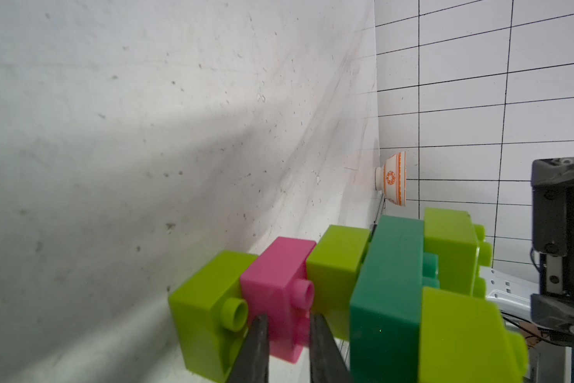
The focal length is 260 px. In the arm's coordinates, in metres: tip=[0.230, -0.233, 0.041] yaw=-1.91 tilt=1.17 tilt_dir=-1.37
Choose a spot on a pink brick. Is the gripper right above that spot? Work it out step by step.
Pink brick: at (278, 274)
Where the gripper would land: (276, 324)
Error right in the image: about -0.003 m
Error up in the image: about 0.017 m
Image right, in the arm's axes = (cos(yaw), sin(yaw)) = (cos(-1.91), sin(-1.91)) = (-0.333, -0.943)
Image up, in the arm's axes = (-sin(yaw), cos(yaw)) = (0.943, -0.333)
Move = error right * image right + error up * image up = -0.003 * (-0.333, -0.943) + 0.017 * (0.943, -0.333) = (0.017, -0.003) m
New position = tip + move = (0.230, -0.233) + (0.017, -0.003) = (0.247, -0.236) m
Length of the move = sqrt(0.017^2 + (-0.003)^2) = 0.017 m
Lined up (within 0.02 m)? 0.017 < 0.02, so yes
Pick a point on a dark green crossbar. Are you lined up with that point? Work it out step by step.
Dark green crossbar: at (387, 285)
Where the gripper would land: (276, 324)
Error right in the image: about 0.002 m
Error up in the image: about 0.018 m
Image right, in the arm's axes = (cos(yaw), sin(yaw)) = (cos(-1.91), sin(-1.91)) = (-0.333, -0.943)
Image up, in the arm's axes = (-sin(yaw), cos(yaw)) = (0.943, -0.333)
Move = error right * image right + error up * image up = 0.002 * (-0.333, -0.943) + 0.018 * (0.943, -0.333) = (0.016, -0.008) m
New position = tip + move = (0.230, -0.233) + (0.016, -0.008) = (0.246, -0.241) m
Length of the move = sqrt(0.016^2 + (-0.008)^2) = 0.018 m
Lined up (within 0.02 m)? 0.018 < 0.02, so yes
